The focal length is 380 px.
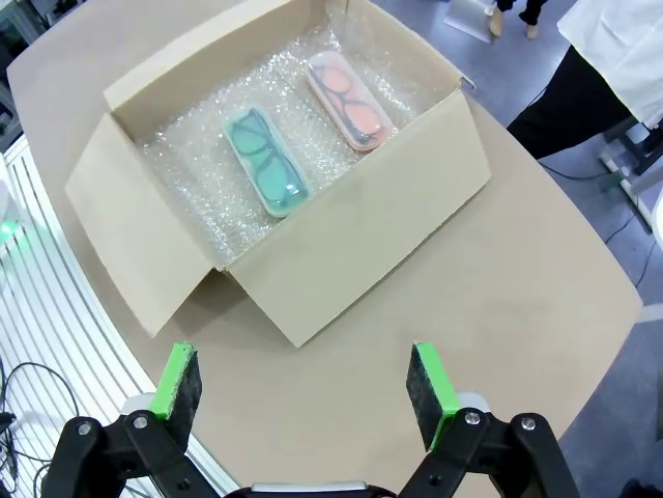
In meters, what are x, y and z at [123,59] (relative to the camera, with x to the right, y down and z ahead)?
(-0.368, -0.345, 0.518)

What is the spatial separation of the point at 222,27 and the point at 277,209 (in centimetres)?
26.5

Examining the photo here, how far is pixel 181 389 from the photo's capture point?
0.366ft

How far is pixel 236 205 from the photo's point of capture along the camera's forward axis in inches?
17.45

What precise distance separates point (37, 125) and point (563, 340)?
914mm

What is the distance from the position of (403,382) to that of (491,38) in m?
2.070

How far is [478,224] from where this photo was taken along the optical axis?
46.2 cm

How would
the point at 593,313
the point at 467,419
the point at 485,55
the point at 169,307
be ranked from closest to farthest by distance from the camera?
1. the point at 467,419
2. the point at 169,307
3. the point at 593,313
4. the point at 485,55

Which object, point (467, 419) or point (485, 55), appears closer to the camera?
point (467, 419)

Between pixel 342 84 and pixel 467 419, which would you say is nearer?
pixel 467 419

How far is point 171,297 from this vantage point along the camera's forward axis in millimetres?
345

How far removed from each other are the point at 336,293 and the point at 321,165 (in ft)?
0.545

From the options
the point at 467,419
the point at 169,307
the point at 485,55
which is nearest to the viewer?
the point at 467,419

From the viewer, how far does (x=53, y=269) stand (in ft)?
1.818

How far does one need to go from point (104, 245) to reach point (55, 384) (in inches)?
14.78

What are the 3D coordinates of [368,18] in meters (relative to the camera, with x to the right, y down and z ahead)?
(0.050, -0.327, 0.438)

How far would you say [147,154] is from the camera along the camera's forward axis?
0.450 m

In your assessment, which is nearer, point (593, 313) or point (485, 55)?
point (593, 313)

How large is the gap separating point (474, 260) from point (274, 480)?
36.6 cm

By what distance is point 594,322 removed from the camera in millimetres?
437

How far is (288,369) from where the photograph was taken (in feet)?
1.346

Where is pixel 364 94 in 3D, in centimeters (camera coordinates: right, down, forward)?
(4.3, -21.6, 46.7)

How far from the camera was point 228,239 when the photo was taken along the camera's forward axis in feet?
1.406
